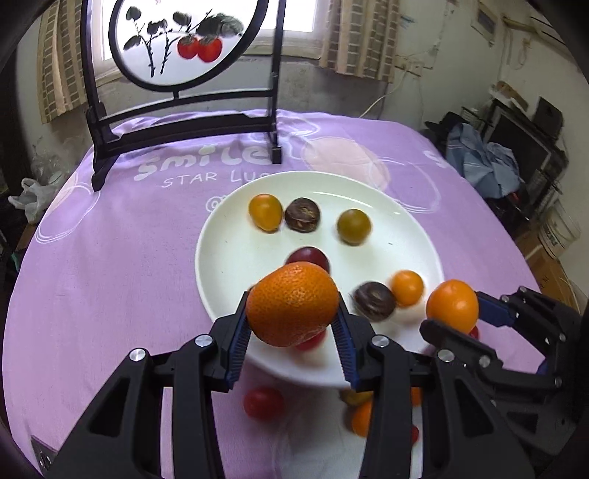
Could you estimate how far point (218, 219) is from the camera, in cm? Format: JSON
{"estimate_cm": 23.1}
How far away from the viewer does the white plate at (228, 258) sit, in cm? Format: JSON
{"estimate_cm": 22.6}
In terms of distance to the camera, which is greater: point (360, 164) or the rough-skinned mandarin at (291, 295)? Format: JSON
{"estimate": "point (360, 164)"}
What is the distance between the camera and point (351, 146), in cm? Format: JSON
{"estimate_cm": 40.5}
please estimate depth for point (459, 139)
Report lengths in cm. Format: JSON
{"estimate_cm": 80.9}
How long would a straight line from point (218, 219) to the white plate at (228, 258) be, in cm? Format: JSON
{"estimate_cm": 4.3}
